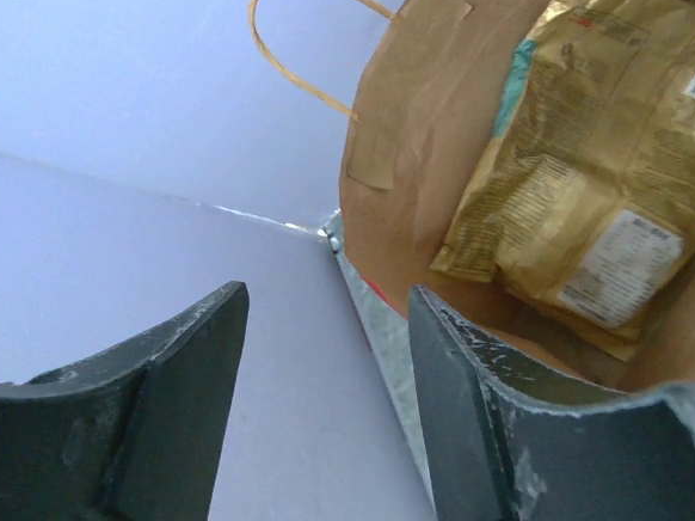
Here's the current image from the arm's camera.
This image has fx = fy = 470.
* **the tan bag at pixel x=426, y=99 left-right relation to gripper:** right
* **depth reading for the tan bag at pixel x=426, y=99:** 14 inches
